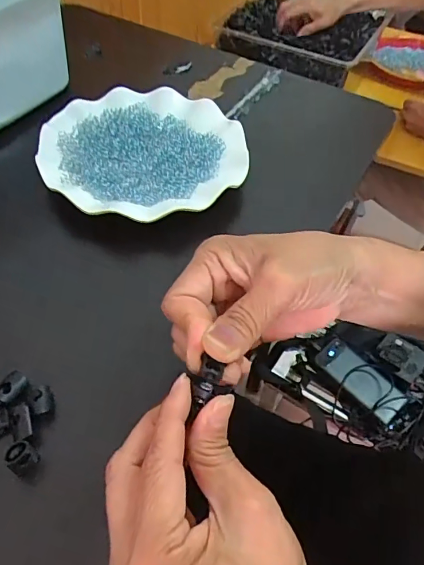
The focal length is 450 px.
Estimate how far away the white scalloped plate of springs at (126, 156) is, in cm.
41.8
